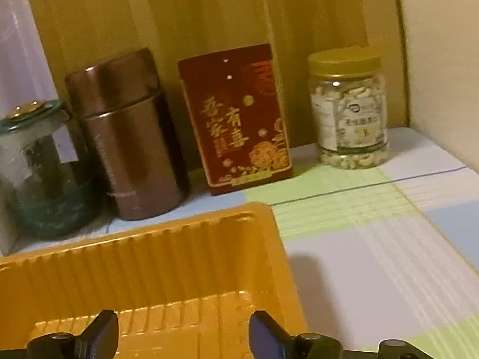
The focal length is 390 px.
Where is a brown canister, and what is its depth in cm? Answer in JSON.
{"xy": [117, 98], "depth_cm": 40.5}
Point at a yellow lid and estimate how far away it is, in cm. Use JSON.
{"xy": [355, 61], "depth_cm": 38.5}
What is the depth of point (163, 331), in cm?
30.3
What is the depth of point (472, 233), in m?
0.293
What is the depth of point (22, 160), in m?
0.426
